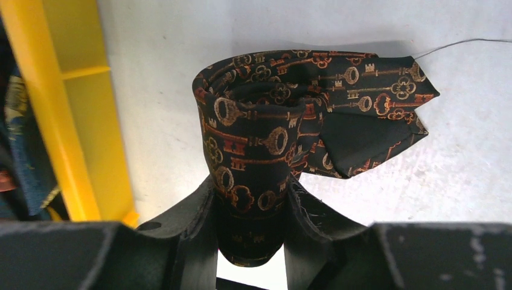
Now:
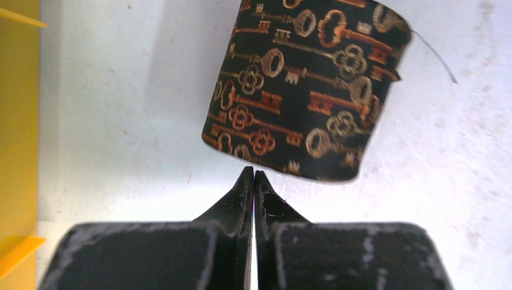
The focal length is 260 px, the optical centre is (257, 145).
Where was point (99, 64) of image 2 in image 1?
[151, 88]
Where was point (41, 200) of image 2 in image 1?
[133, 186]
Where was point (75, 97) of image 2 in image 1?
[140, 115]
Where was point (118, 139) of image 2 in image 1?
[173, 145]
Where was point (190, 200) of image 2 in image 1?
hidden
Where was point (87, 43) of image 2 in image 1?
[140, 72]
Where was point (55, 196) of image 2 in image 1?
[141, 184]
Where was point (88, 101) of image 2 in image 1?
[149, 117]
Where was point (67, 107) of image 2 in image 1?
[136, 122]
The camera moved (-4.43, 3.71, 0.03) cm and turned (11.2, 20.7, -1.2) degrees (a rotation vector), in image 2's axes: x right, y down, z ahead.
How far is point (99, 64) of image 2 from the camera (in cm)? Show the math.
Same point in image 1: (151, 88)
Lens distortion: small
Without the rotation = (151, 88) rotated by (-11.2, -20.7, 1.2) degrees = (22, 129)
Shift in x = 22 − 99 = -77 px
Pixels from centre = 22 − 257 = -235 px
Depth = (focal length × move right − pixels from centre × move ahead) ÷ shift = (260 × (-4.43) − (-235) × 0.03) ÷ (-77) = (-1151.8 − (-7.05)) ÷ (-77) = -1144.75 ÷ (-77) = 14.9 cm
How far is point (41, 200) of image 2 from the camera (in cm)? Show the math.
Same point in image 1: (133, 186)
Lens distortion: small
Without the rotation = (133, 186) rotated by (-11.2, -20.7, 1.2) degrees = (-31, 259)
Shift in x = -31 − 41 = -72 px
Pixels from centre = -31 − 257 = -288 px
Depth = (focal length × move right − pixels from centre × move ahead) ÷ shift = (260 × (-4.43) − (-288) × 0.03) ÷ (-72) = (-1151.8 − (-8.64)) ÷ (-72) = -1143.16 ÷ (-72) = 15.9 cm
